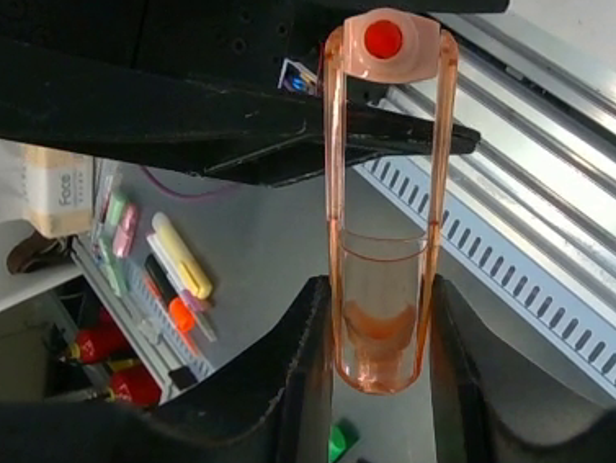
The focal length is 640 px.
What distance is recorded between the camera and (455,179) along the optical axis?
0.452 meters

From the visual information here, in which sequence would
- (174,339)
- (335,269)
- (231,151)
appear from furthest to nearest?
(174,339) > (231,151) > (335,269)

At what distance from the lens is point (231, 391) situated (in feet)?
0.273

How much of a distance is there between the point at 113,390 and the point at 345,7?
2.076 meters

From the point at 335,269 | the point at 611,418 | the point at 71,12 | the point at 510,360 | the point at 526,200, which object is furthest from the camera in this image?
the point at 526,200

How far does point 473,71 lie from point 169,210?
1.436 feet

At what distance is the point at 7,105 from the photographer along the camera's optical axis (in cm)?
14.5

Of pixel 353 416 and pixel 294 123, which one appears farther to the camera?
pixel 353 416

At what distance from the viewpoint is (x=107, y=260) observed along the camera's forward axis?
2.924 feet

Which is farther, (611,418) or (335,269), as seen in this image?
(335,269)

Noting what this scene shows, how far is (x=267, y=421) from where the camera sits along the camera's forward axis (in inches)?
2.79

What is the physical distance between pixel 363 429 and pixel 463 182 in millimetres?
255

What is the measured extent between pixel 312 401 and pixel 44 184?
834mm

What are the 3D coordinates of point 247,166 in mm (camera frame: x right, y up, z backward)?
(-19, 21, -204)

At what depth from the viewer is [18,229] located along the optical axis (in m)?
1.616

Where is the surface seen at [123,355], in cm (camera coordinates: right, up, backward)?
(-62.4, -42.2, -229.7)

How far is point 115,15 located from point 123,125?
0.036 metres

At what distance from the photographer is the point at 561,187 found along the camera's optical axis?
391mm

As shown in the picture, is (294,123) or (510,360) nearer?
(510,360)

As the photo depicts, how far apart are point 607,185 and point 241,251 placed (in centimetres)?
39.2

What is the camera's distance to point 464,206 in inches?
17.76

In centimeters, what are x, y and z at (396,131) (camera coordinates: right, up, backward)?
(2.1, 2.4, -15.1)

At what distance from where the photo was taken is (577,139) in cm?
37.9
